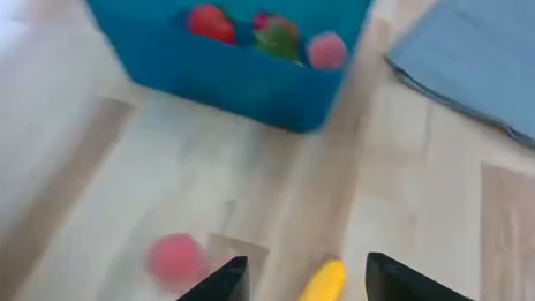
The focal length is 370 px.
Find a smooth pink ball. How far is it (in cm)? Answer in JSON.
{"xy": [176, 263], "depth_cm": 20.3}
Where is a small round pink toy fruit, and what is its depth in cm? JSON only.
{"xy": [325, 47], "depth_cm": 29.0}
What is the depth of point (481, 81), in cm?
31.8
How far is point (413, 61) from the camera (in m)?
0.324
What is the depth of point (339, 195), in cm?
25.8
